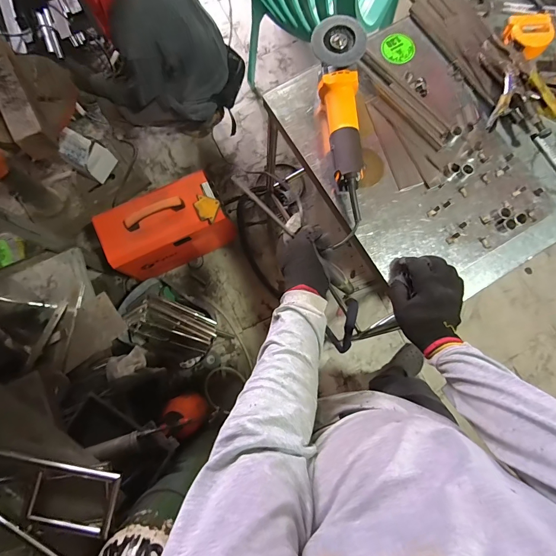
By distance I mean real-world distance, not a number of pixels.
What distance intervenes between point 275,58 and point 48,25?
42.99 inches

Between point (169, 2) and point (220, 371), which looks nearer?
point (169, 2)

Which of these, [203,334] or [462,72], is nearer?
[462,72]

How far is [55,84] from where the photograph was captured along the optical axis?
3.786 feet

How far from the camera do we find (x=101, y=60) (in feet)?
5.729

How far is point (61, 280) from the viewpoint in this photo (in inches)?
43.74

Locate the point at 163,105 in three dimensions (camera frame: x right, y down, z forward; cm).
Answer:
(-45.9, -69.3, 134.1)

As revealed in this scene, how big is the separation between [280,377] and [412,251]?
357mm

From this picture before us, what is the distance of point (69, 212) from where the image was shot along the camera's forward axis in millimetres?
1484

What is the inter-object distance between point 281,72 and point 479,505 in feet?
6.244

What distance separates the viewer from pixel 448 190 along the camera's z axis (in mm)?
635

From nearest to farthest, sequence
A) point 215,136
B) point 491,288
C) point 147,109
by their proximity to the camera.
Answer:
point 147,109, point 491,288, point 215,136

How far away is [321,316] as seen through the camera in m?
0.504

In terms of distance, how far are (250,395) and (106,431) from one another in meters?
0.831

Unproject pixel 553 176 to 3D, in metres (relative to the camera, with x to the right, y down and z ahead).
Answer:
(0.531, -0.196, 0.642)

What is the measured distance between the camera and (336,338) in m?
1.364

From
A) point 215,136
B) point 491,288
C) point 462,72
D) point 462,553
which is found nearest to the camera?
point 462,553

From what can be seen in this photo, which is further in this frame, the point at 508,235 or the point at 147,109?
the point at 147,109

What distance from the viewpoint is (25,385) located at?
29.21 inches

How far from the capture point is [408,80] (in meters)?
0.684

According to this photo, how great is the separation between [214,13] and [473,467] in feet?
8.185

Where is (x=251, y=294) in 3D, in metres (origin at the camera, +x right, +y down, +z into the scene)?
(-0.118, 0.073, 1.494)

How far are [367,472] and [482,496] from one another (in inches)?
4.01
